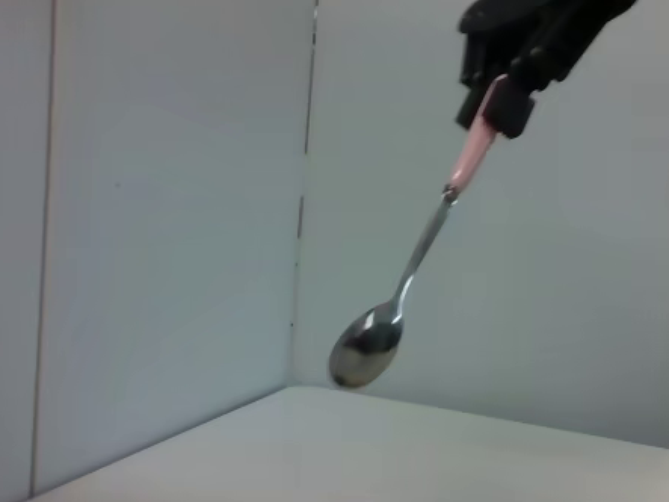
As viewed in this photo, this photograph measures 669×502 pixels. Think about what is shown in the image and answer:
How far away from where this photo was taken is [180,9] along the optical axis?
0.72 meters

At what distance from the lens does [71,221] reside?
2.041 feet

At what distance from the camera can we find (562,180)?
90.2 cm

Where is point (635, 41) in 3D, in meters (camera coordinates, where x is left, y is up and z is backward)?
(-0.282, 0.196, -0.876)

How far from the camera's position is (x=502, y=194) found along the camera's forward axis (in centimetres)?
92.0

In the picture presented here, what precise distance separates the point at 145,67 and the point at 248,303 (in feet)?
0.92

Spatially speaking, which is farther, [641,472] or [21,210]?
[641,472]

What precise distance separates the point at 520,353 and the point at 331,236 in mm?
229

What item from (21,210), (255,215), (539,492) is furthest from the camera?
(255,215)

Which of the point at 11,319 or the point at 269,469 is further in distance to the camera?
the point at 269,469

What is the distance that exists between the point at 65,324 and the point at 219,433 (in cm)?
21.4

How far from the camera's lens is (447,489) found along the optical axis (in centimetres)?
69.3

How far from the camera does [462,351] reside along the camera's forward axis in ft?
3.09

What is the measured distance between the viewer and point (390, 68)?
94.4cm

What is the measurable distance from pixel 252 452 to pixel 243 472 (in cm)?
4.9

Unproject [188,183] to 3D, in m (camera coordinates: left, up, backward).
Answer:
(0.120, 0.055, -0.755)

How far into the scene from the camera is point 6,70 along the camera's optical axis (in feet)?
1.81

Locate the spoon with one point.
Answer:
[420, 250]
